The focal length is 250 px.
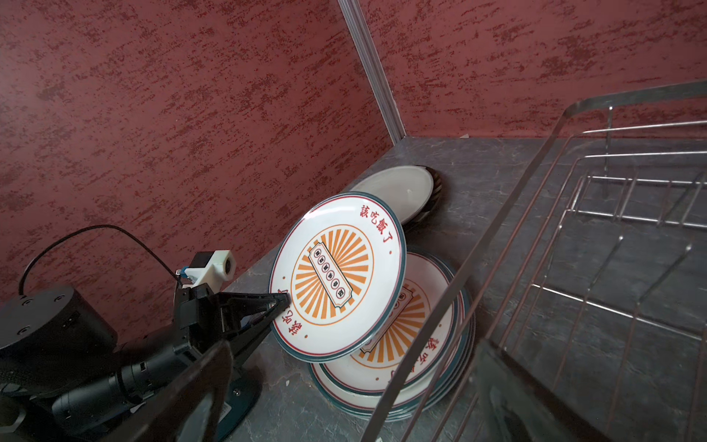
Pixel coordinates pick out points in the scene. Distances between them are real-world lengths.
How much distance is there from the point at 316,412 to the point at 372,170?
530 millimetres

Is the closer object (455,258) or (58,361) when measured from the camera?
(58,361)

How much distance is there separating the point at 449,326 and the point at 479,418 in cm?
7.0

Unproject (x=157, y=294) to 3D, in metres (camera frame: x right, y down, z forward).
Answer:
(-0.441, 0.172, 0.568)

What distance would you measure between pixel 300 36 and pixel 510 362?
2.308ft

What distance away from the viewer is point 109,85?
45.3 cm

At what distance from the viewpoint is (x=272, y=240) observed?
0.678 metres

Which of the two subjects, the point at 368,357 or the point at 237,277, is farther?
the point at 237,277

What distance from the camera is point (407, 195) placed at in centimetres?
47.9

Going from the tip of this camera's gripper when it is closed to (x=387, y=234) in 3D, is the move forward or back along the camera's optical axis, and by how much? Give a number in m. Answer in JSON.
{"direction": "forward", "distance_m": 0.166}

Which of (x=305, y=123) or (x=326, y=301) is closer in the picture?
(x=326, y=301)

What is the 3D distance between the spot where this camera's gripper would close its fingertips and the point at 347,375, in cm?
20.5

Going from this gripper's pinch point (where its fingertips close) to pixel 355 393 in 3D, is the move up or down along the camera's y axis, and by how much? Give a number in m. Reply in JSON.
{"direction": "down", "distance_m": 0.115}

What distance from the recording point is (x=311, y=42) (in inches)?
24.10

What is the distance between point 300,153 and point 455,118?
0.397m

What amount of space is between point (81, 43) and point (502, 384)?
694 millimetres

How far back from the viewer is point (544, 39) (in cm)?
38.1

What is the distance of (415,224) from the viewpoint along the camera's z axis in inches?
15.58

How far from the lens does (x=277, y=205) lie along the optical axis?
66.4cm

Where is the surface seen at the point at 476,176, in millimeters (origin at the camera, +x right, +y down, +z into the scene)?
(233, -66, 454)

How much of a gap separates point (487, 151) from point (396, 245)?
362 mm

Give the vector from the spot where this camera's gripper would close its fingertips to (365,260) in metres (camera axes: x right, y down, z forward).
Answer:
(0.018, -0.003, 0.176)

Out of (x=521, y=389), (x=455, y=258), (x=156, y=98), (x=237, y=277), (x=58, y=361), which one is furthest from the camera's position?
(x=237, y=277)

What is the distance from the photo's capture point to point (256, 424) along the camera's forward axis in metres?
0.304

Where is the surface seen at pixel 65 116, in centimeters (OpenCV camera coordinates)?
(-49.9, -16.2, 43.5)

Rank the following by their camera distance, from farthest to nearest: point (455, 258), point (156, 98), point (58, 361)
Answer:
point (156, 98)
point (455, 258)
point (58, 361)

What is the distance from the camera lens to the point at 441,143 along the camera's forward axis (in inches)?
23.94
